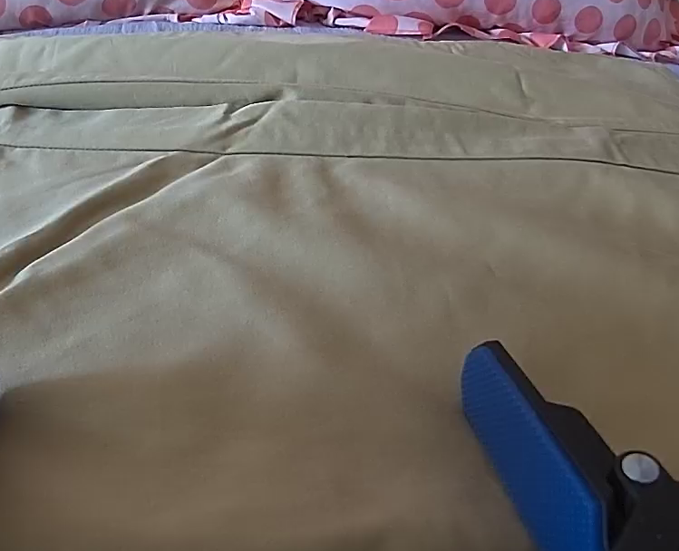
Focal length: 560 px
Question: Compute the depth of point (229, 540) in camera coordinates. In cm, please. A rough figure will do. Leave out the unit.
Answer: 9

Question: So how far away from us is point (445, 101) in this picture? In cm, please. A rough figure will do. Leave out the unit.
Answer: 25

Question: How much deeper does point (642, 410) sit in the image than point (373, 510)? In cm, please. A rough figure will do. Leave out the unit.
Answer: 2

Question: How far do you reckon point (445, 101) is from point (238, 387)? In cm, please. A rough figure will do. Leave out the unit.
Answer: 18

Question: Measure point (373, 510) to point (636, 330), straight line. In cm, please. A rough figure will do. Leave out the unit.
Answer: 9

